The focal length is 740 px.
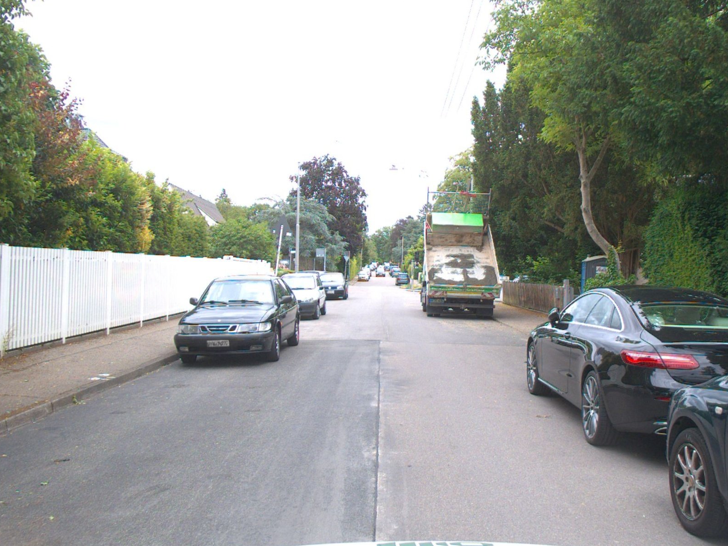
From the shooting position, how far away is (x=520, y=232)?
28.0 m

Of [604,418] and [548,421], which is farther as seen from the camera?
[548,421]

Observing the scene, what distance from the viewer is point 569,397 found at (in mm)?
8803

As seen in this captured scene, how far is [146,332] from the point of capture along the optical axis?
54.8 ft

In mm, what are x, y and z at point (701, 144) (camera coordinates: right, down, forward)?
(4923, -1781, 10573)

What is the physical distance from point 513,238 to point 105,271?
68.7 feet

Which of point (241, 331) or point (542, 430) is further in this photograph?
point (241, 331)

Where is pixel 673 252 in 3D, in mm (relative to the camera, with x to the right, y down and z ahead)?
(6023, -385, 14116)

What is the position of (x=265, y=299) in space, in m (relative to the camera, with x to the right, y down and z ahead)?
(-1.93, 0.50, 14.60)

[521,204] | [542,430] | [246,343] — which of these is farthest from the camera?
[521,204]

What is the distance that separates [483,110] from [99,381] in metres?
20.5

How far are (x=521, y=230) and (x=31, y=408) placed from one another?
2256 centimetres

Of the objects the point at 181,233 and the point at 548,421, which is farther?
the point at 181,233

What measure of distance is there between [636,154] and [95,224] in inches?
418

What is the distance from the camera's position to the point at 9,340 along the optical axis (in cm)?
1137

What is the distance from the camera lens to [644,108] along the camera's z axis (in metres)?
10.6

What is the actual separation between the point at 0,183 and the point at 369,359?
6408 millimetres

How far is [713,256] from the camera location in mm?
12651

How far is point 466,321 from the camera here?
919 inches

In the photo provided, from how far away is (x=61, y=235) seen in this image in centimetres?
1318

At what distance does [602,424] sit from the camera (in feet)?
22.0

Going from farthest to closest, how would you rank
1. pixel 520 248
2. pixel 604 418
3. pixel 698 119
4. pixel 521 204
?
1. pixel 520 248
2. pixel 521 204
3. pixel 698 119
4. pixel 604 418

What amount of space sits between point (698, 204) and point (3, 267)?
11742 mm
